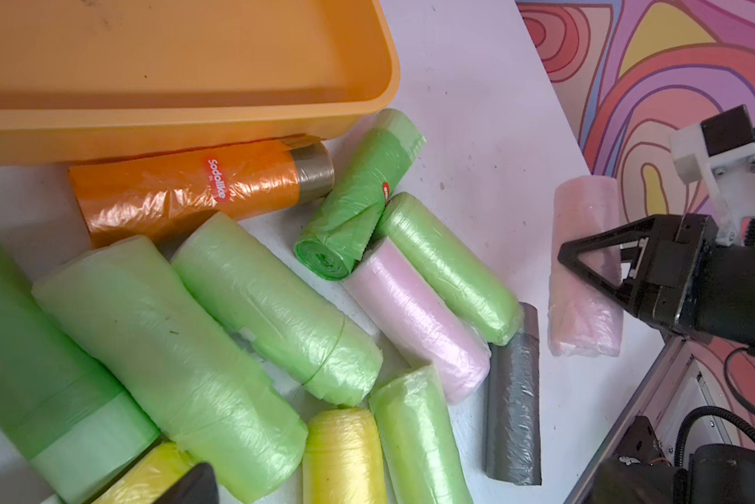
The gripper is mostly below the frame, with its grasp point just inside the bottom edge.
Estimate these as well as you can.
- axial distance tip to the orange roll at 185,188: 14.9 centimeters
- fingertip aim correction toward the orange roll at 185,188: 12.2 centimeters left and 2.9 centimeters up
